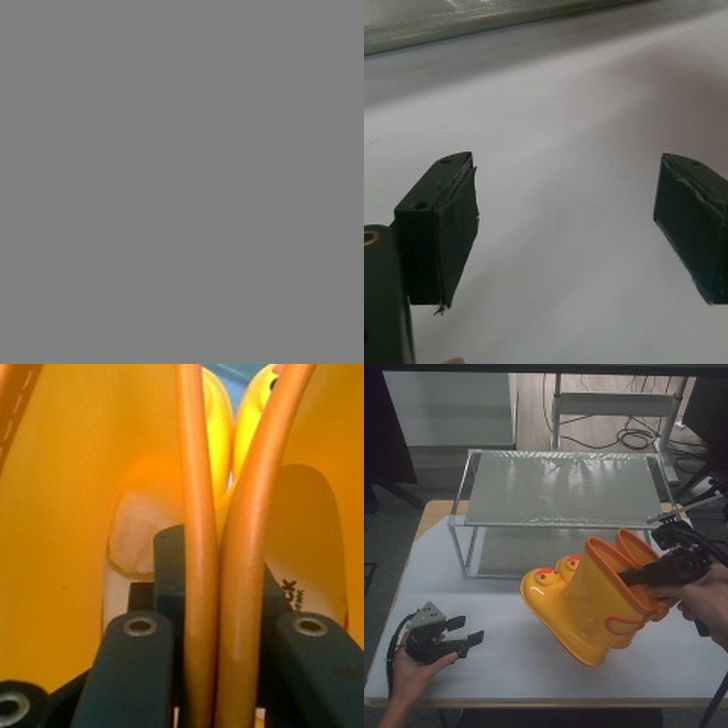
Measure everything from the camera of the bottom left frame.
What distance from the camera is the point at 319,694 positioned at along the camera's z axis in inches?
2.30

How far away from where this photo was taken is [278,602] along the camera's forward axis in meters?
0.08

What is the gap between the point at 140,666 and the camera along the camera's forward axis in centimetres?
6.3

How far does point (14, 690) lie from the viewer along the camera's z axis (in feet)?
0.20

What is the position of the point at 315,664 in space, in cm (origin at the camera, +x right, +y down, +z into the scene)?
(2.0, 1.8, 6.4)

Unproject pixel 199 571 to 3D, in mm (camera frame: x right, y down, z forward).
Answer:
(3, 5, 77)

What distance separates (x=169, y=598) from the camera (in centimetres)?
8.1

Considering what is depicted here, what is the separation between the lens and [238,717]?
0.07 meters

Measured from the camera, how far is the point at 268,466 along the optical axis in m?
0.08

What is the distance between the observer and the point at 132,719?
0.174ft

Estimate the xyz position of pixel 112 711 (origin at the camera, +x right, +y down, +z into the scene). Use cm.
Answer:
(-0.9, 2.2, 5.4)

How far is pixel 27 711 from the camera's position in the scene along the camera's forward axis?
0.187ft
